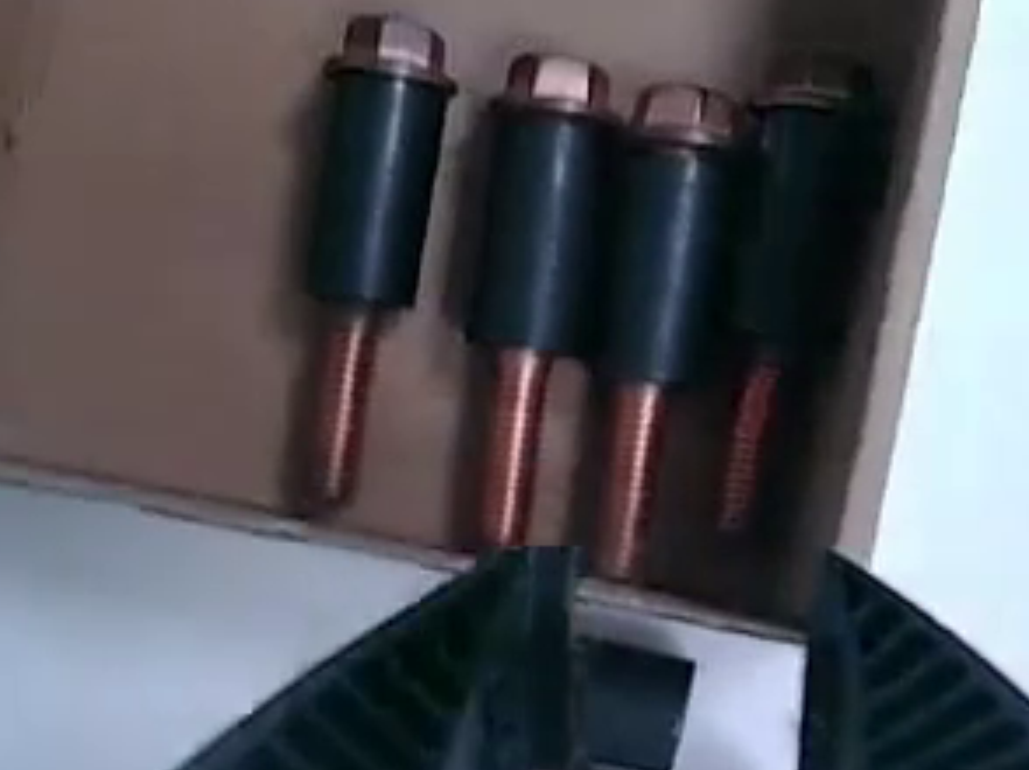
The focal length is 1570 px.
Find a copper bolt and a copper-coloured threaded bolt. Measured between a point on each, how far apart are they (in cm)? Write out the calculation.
Copper bolt: pixel (351, 334), depth ≈ 24.0 cm
Copper-coloured threaded bolt: pixel (638, 404), depth ≈ 23.3 cm
Gap in the image plane ≈ 4.5 cm
Depth gap = 24.0 - 23.3 = 0.7 cm
Distance = sqrt(gap in the image plane^2 + depth gap^2) = sqrt(4.5^2 + 0.7^2) = 4.6 cm
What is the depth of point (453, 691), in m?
0.120
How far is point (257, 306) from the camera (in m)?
0.249
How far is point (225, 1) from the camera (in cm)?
25.6
